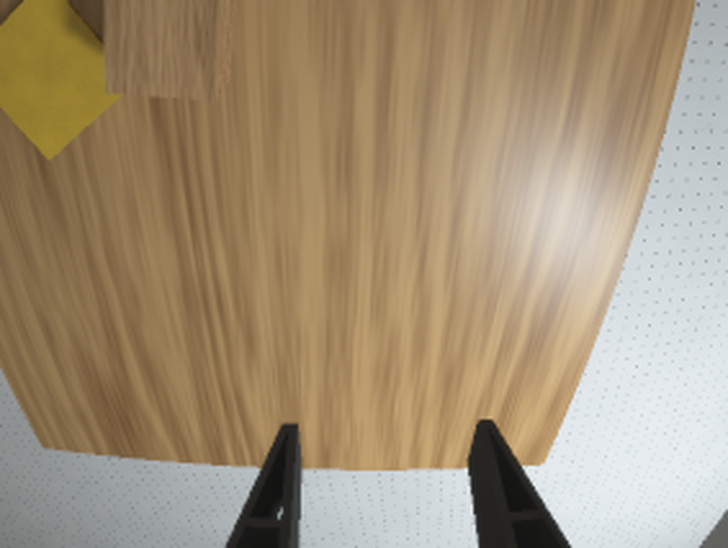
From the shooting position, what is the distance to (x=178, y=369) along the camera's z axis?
392 millimetres

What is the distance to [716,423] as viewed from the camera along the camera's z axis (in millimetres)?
457

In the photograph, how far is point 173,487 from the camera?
19.15 inches

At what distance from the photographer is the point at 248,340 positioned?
0.38m

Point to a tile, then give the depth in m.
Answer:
[45, 70], 0.258 m

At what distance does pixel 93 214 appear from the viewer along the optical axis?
1.034ft

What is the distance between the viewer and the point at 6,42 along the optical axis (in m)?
0.25

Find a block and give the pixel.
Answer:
(168, 16)

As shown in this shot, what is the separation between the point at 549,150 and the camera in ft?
0.98

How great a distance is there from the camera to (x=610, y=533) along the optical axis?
57.1cm
